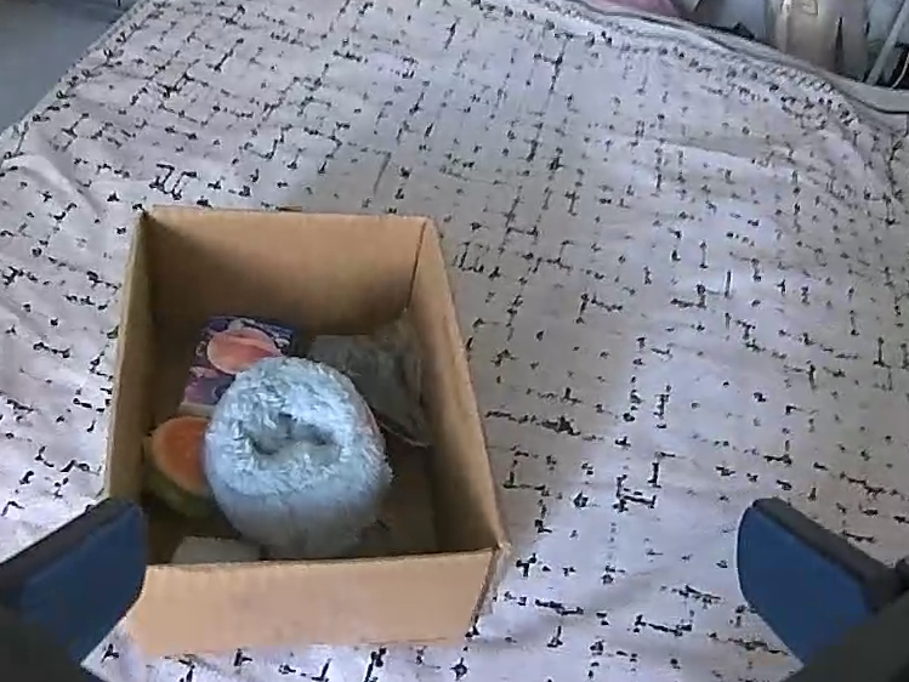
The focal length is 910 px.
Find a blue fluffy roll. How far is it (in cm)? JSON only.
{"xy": [297, 464], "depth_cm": 36.6}
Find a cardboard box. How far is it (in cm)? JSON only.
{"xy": [311, 272], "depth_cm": 47.6}
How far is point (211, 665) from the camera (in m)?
0.378
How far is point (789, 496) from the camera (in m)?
0.483
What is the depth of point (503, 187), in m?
0.648
